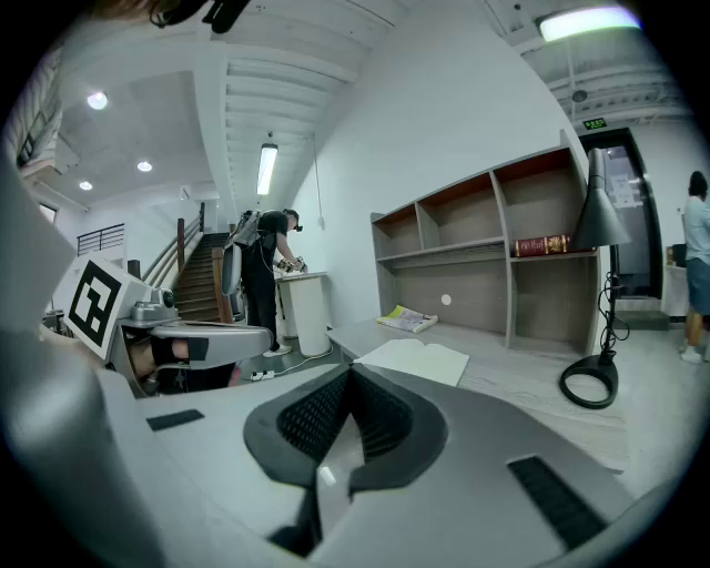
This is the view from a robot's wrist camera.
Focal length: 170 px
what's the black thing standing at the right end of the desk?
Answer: A desk lamp
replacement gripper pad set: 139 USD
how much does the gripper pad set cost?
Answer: The gripper pad set costs 139 USD.
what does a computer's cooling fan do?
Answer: It moves air through the computer to carry heat away from its components.
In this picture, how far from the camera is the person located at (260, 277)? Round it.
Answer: 4 feet.
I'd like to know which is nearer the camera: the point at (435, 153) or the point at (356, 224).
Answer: The point at (435, 153).
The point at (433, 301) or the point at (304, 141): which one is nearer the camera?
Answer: The point at (433, 301).
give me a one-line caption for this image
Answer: A fisheye view from a gripper shows a desk with shelves, an open book and a black lamp, with people standing in the room behind.
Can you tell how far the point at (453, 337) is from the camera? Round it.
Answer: 2 feet.
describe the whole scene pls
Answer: A grey gripper fills the foreground, facing a light wood desk with a shelf unit on top. An open book, a magazine and a black lamp are on the desk, and a thick red book sits on the shelf. Behind it are a staircase, white walls, ceiling lights and people standing on either side of the room.
